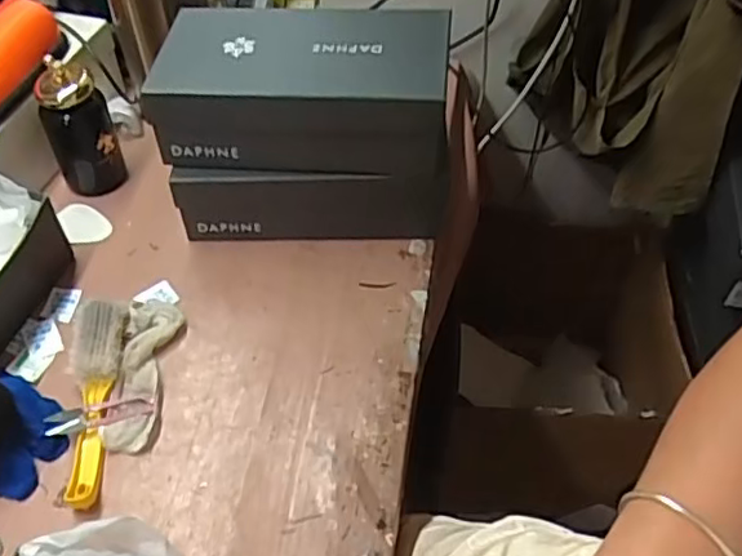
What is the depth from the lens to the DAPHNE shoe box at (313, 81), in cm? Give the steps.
Opposite edges: (142, 87), (447, 91)
Actual size across the line of sight: about 32.2 cm
Size in the image = sqrt((447 - 142)^2 + (91 - 87)^2) = 305 px
Focal length: about 750 px
Depth = focal length * actual size / size in the image = 750 * 32.2 / 305 = 79.2 cm
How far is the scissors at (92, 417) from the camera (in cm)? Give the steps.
Opposite edges: (44, 427), (155, 407)
Actual size across the line of sight: about 10.9 cm
Size in the image = sqrt((155 - 44)^2 + (427 - 407)^2) = 113 px
Depth = focal length * actual size / size in the image = 750 * 10.9 / 113 = 72.3 cm
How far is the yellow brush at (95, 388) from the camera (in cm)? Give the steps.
Opposite edges: (105, 301), (72, 511)
Actual size across the line of sight: about 21.0 cm
Size in the image = sqrt((105 - 72)^2 + (511 - 301)^2) = 213 px
Depth = focal length * actual size / size in the image = 750 * 21.0 / 213 = 73.9 cm
